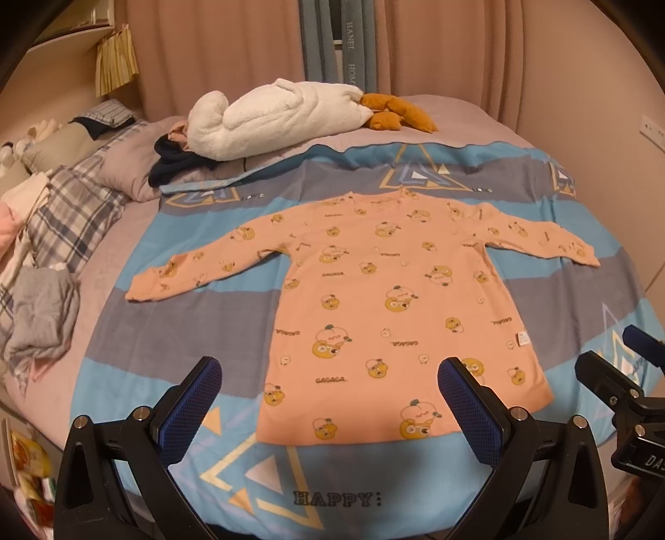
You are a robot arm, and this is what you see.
Query: camera distance: the spot at pixel (205,136) less than the spot at pixel (482,295)? Yes or no?
Result: no
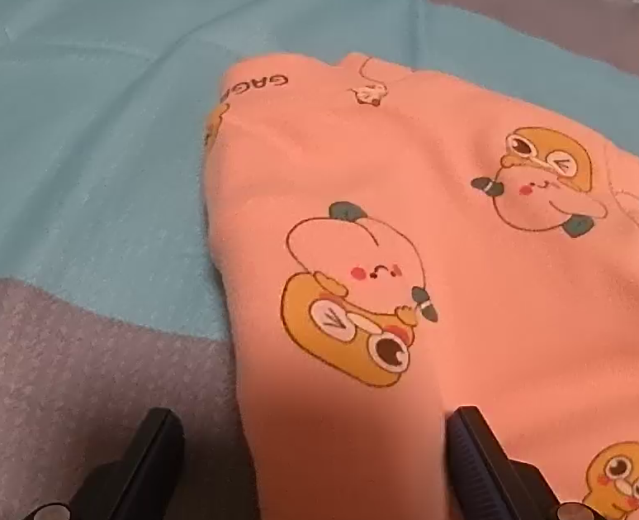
Query: camera distance: the spot at pixel (600,53) less than the spot at pixel (2,18)? Yes or no?
Result: no
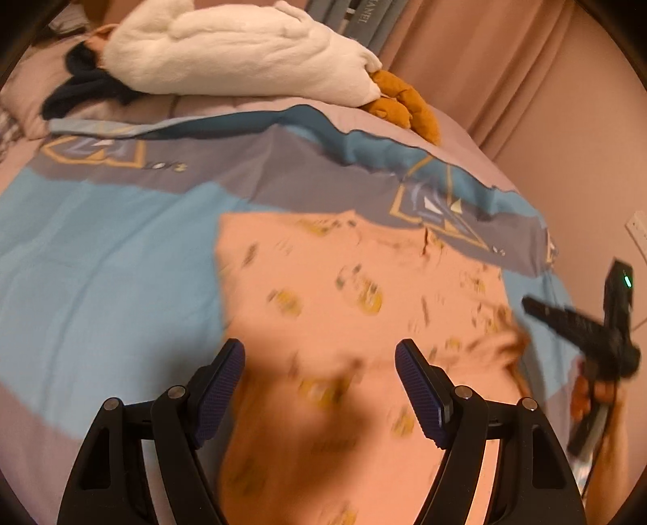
Query: camera distance: the spot at pixel (227,440) less than the spot at pixel (307,363)? Yes or no?
Result: yes
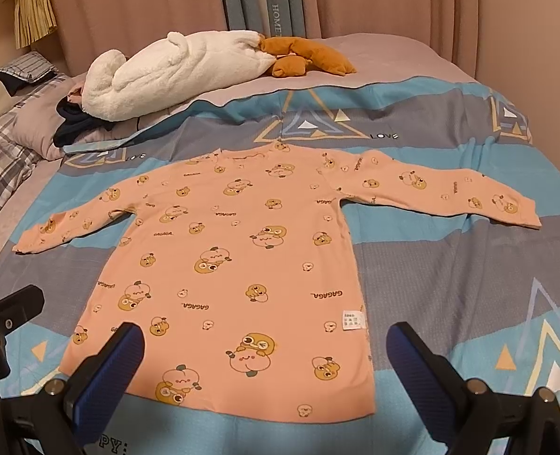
Query: camera distance: the spot at pixel (136,210) less than the spot at pixel (408,99)? Yes or no?
Result: yes
